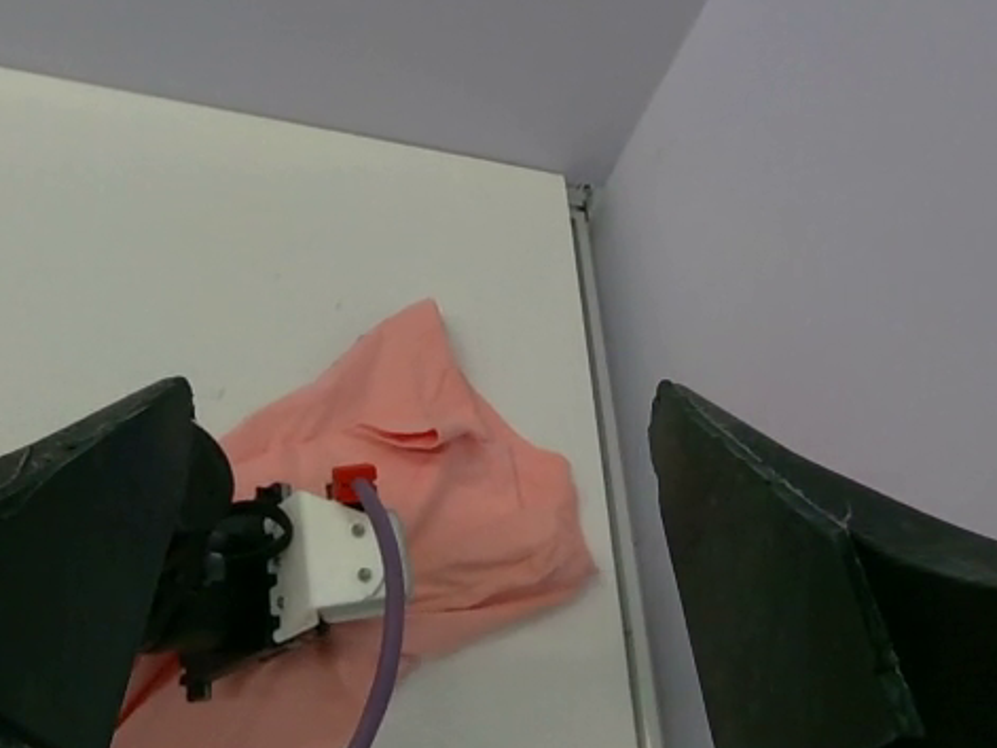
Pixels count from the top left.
Exercise: find the lateral displacement from the fingertips to the pink cloth at column 485, row 503. (in m)
Right: 0.03 meters
fingertips to the pink cloth at column 485, row 503, forward component along the tool axis only? (in m)
About 0.18 meters
